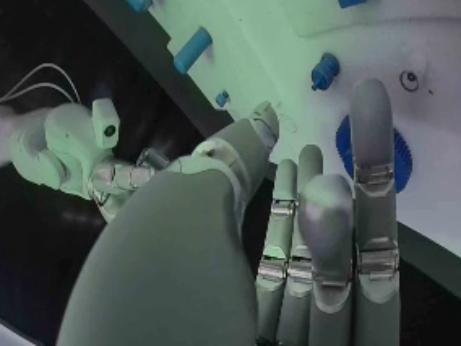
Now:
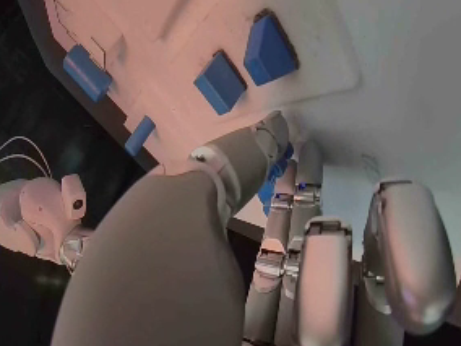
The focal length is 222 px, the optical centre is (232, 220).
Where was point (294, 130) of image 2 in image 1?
[424, 61]
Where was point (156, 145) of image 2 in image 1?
[207, 69]
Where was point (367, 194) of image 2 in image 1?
out of view
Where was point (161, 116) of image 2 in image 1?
[222, 27]
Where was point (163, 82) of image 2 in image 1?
out of view
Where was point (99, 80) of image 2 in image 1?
out of view
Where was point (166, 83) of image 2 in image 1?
out of view
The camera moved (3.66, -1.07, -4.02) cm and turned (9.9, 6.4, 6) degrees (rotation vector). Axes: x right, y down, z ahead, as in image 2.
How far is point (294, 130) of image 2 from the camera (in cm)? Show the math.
Match in image 1: (424, 61)
Lens distortion: too large to triangulate
Depth ≈ 12.8 cm
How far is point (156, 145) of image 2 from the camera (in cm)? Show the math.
Match in image 1: (207, 69)
Lens distortion: too large to triangulate
Depth ≈ 29.0 cm
